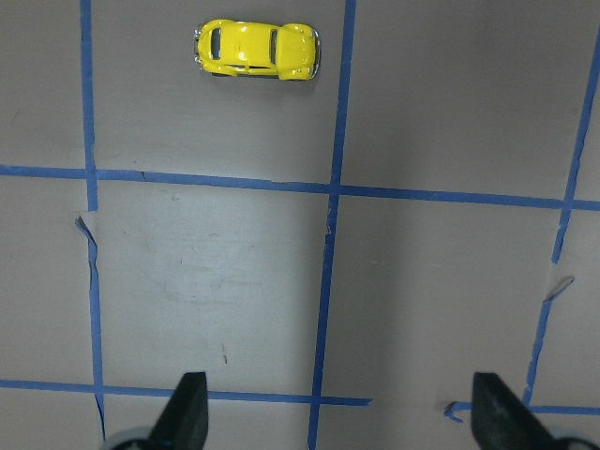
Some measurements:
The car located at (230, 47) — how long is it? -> Maybe 4.4 inches.
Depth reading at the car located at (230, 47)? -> 14.8 inches or so.
